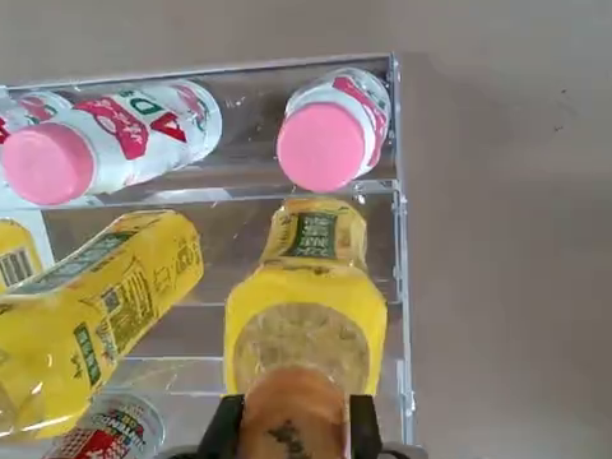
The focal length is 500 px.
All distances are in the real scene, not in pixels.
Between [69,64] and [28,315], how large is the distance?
11.71 inches

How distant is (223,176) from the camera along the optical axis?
1.447ft

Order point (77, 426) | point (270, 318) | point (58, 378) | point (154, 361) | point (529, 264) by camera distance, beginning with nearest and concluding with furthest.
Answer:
point (270, 318) → point (58, 378) → point (77, 426) → point (154, 361) → point (529, 264)

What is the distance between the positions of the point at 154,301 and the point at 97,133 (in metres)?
0.100

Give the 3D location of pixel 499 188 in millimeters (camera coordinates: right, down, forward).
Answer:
(163, -35, 409)

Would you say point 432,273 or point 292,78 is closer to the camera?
point 292,78

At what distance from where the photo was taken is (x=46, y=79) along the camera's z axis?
442 millimetres

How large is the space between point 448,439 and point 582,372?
0.148 m

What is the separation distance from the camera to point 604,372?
0.446 m

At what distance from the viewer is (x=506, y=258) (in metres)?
0.427

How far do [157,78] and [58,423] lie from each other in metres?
0.296

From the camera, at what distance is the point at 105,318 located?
243 mm

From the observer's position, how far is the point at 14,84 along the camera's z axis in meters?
0.448

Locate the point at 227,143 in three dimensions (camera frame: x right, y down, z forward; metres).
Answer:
(-0.067, -0.074, 0.431)

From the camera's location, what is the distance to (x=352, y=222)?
28.4 centimetres

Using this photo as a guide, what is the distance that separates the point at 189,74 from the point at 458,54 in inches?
8.55

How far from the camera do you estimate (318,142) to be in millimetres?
222

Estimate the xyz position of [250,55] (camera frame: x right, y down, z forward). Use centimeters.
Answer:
(-4.5, -14.2, 40.8)

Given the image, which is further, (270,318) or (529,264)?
(529,264)

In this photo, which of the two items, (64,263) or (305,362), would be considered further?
(64,263)

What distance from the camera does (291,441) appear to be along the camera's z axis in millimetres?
129

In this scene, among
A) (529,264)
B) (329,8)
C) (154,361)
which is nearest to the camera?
(154,361)

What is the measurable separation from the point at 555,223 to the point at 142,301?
33.4 cm
